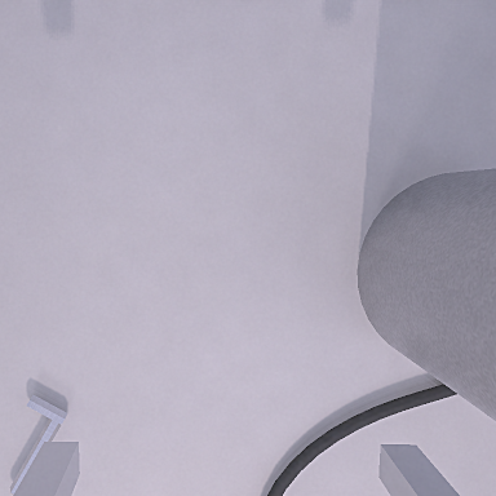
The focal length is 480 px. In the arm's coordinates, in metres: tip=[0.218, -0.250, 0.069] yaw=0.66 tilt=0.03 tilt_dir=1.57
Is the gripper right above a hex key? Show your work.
Hex key: pixel (45, 434)
Spot straight below the gripper: (211, 362)
Gap right in the picture ≈ -0.073 m
Gap up in the picture ≈ -0.032 m
Picture right, in the arm's axes = (cos(yaw), sin(yaw)) = (cos(0.66), sin(0.66)) = (0.790, 0.613)
Picture up, in the arm's axes = (-sin(yaw), cos(yaw)) = (-0.613, 0.790)
Move = gap right × picture right + gap up × picture up = -0.073 × (0.790, 0.613) + (-0.032) × (-0.613, 0.790) = (-0.038, -0.070) m
Goal = tip + move = (0.218, -0.250) + (-0.038, -0.070) = (0.180, -0.320) m
Distance to move = √((-0.038)² + (-0.070)²) = 0.080 m
Lined up (within 0.02 m)? 0.080 ≥ 0.02, so no
